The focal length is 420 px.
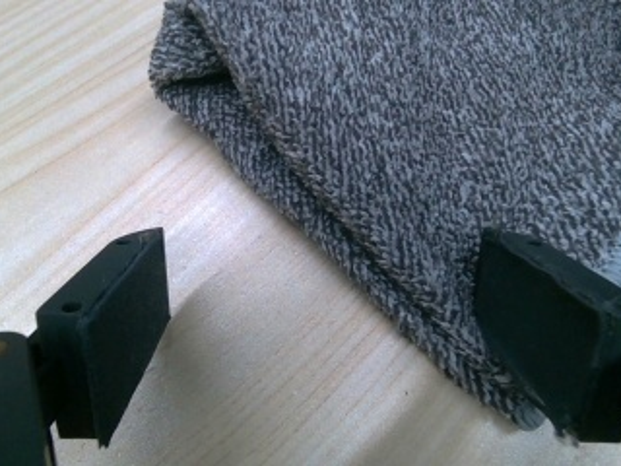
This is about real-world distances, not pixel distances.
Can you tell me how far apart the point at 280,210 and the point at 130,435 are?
66 millimetres

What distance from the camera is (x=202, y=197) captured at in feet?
0.399

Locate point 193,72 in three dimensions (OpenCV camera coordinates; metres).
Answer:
(-0.031, -0.042, 0.110)

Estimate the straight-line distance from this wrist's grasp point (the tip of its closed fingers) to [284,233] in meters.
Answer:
0.012

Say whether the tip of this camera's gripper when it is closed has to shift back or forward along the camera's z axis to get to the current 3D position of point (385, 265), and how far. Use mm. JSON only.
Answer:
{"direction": "back", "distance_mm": 21}

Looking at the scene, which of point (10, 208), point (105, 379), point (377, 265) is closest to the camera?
point (105, 379)

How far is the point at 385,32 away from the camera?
0.357 ft

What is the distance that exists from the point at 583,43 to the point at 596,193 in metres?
0.051

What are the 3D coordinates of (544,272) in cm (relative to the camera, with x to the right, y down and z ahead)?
(4.0, 0.7, 7.4)

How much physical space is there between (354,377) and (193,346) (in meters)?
0.040

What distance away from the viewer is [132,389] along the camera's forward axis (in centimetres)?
7.4

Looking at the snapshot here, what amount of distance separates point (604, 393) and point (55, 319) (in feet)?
0.267

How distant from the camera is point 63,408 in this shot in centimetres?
6.2

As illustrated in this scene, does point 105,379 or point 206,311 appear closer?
point 105,379

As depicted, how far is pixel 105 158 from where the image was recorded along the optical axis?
0.127 meters

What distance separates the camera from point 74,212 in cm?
11.8

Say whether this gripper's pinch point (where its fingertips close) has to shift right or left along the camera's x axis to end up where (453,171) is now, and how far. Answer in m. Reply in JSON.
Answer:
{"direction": "right", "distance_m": 0.031}

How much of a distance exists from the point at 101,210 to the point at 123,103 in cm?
4.1

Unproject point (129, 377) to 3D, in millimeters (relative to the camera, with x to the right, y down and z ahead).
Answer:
(-32, 26, 72)

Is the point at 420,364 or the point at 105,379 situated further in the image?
the point at 420,364

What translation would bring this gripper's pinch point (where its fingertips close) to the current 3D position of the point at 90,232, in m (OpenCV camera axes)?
(-0.065, -0.008, 0.001)

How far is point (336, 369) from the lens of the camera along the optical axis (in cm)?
10.2

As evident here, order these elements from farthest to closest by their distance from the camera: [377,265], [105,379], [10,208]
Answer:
[10,208]
[377,265]
[105,379]

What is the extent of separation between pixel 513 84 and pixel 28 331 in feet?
0.455

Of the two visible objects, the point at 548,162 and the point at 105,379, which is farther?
the point at 548,162

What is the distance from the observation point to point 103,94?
0.453 feet

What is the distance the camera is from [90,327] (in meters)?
0.060
